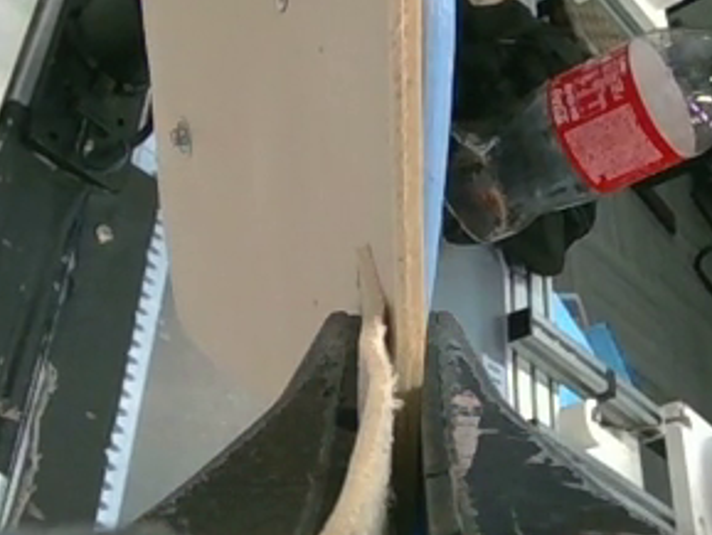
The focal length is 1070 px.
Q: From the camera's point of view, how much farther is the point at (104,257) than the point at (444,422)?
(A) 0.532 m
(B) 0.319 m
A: (A)
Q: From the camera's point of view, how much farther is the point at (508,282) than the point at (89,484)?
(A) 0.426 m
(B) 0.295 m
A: (A)
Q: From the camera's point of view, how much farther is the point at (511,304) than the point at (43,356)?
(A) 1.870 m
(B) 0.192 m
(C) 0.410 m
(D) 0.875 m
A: (C)
